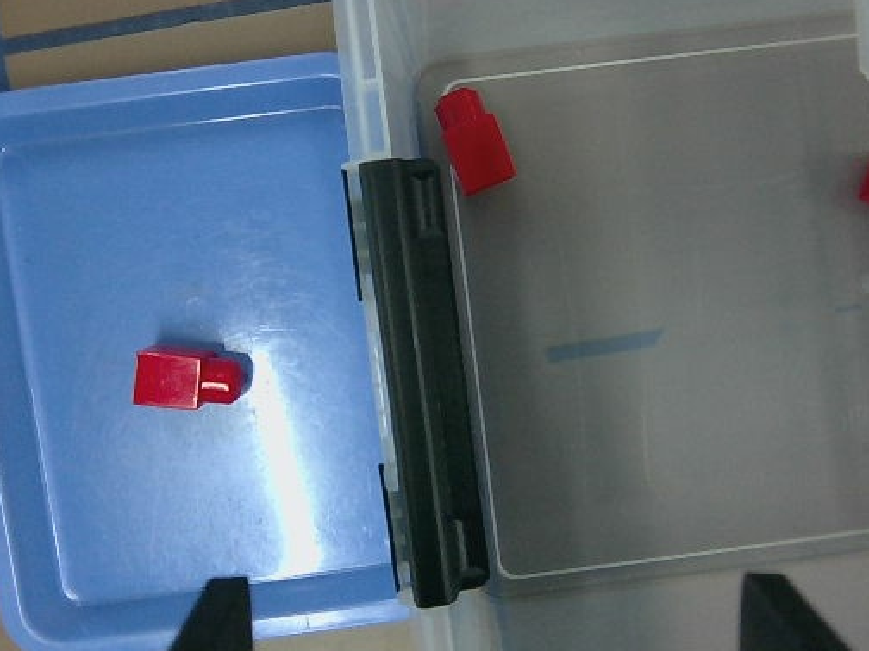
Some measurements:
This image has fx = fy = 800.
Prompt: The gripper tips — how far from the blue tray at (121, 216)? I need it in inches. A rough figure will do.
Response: I estimate 15 inches.

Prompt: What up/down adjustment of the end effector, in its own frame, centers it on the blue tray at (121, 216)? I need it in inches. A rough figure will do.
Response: Go 3 inches up.

